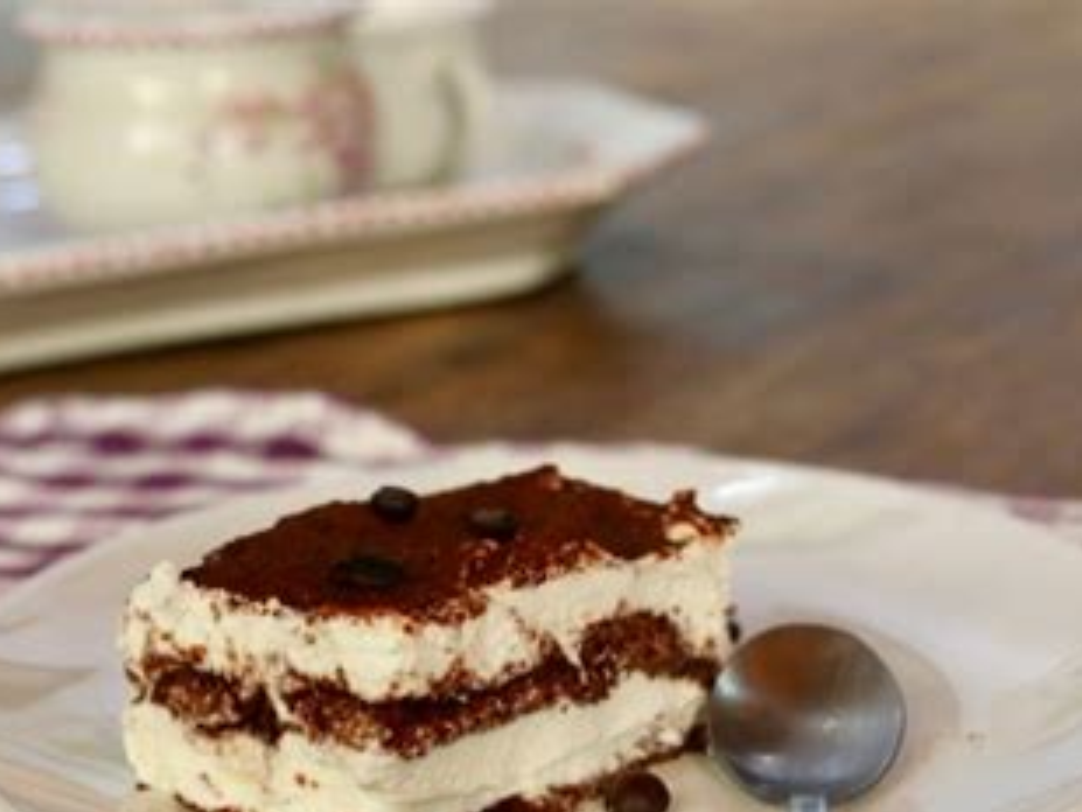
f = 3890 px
distance from camera to the dessert slice @ 425,663? Answer: 59.3 centimetres
distance from camera to pixel 674,670? Answer: 63.5 centimetres
distance from camera to pixel 541,516? Answer: 63.1 centimetres
distance from camera to pixel 677,799? Answer: 61.2 centimetres
